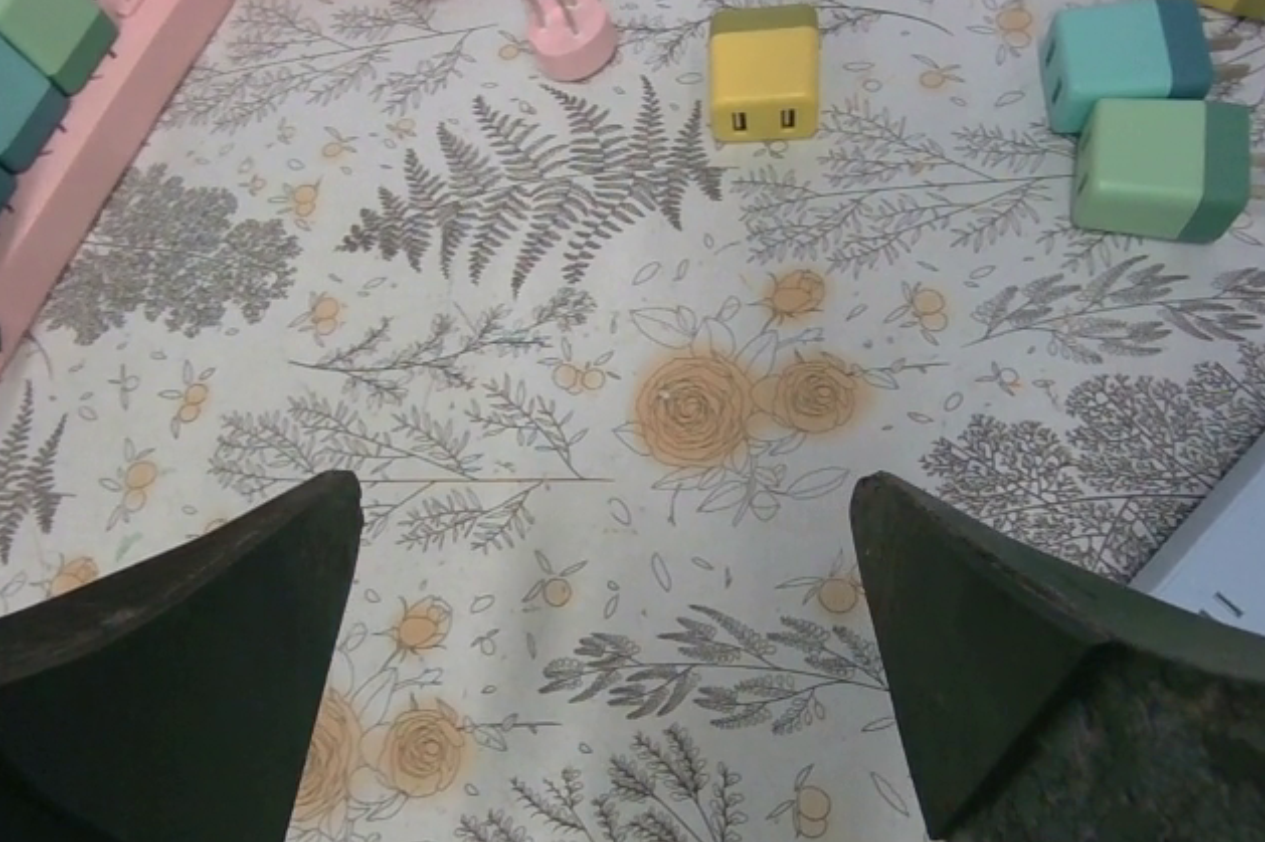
Which side of the image would the yellow plug cube seen at x=763, y=41 move toward on its way to the teal plug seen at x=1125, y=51, the left or the right? Format: JSON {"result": "right"}
Is the yellow plug cube seen at x=763, y=41 too wide to fit between gripper fingers that open to 7.5 cm? Format: JSON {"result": false}
